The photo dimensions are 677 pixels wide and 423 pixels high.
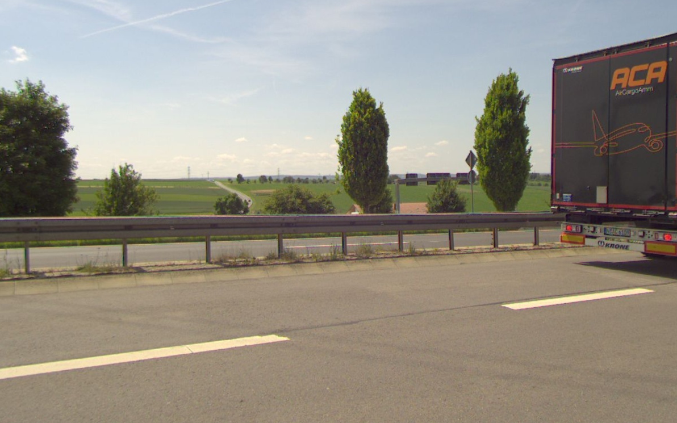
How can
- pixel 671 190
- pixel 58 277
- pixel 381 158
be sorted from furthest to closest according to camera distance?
1. pixel 381 158
2. pixel 671 190
3. pixel 58 277

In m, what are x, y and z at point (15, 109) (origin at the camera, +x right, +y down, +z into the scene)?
(-20.97, -6.34, 35.67)

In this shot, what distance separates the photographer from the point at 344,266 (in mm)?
9601

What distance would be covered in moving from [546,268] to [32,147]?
34.3 m

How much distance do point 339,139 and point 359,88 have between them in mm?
2921

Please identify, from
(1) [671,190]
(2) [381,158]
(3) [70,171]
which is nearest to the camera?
(1) [671,190]

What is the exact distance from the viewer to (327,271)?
9.31 m

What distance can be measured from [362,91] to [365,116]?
5.17 ft

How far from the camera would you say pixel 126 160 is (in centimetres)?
4041

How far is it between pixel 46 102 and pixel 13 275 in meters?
33.4

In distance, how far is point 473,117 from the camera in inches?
1416

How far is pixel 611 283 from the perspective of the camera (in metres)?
8.28

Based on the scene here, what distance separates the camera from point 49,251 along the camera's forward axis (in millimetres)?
12547

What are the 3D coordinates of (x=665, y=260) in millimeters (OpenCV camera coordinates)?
(6489, 922, 11257)

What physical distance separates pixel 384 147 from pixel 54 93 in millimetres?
23163

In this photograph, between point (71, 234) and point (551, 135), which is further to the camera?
point (551, 135)

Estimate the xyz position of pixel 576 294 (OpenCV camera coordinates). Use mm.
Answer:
(3213, 1084, 7681)

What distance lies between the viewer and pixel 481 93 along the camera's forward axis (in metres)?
36.4

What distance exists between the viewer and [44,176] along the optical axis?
3539cm

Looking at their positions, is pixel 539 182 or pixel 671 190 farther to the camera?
pixel 539 182

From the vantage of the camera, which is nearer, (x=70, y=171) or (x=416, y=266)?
(x=416, y=266)

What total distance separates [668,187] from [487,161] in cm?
2652

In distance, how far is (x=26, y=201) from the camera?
34.2 metres
